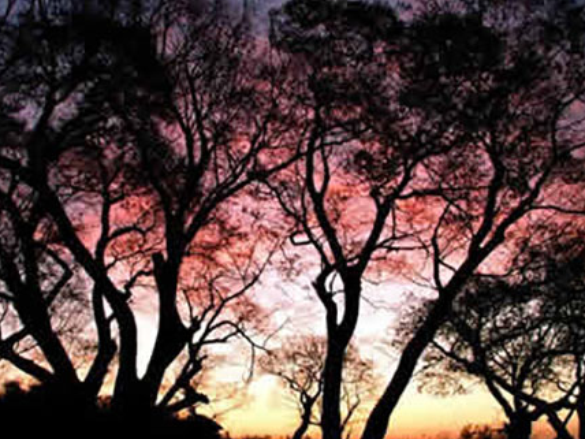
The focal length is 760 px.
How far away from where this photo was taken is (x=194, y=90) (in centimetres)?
2247

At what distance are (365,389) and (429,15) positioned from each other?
31.4 meters

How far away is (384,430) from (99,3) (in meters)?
14.0

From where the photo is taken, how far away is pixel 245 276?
990 inches

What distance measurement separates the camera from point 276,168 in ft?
74.5

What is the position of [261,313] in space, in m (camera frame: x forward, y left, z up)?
(27.59, 1.12, -3.43)

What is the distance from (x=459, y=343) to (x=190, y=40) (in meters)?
18.4

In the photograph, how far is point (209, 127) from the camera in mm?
22870

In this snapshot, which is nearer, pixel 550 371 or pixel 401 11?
pixel 401 11

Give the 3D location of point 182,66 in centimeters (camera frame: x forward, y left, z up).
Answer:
(2251, 325, 452)

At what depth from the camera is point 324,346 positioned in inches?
1813

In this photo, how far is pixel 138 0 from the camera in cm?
2170

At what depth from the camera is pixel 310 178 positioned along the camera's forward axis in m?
22.9

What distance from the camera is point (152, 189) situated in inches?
926

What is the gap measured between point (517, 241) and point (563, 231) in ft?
5.00

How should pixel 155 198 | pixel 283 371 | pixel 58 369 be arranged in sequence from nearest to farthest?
1. pixel 58 369
2. pixel 155 198
3. pixel 283 371

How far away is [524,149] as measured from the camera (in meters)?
21.5

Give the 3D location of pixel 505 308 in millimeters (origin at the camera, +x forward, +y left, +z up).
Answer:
(28945, -8135, -3401)

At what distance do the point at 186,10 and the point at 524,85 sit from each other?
998 cm

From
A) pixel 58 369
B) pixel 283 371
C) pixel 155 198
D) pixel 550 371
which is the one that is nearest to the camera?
pixel 58 369

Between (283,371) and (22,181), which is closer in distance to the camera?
(22,181)

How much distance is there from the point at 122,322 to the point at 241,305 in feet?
22.7
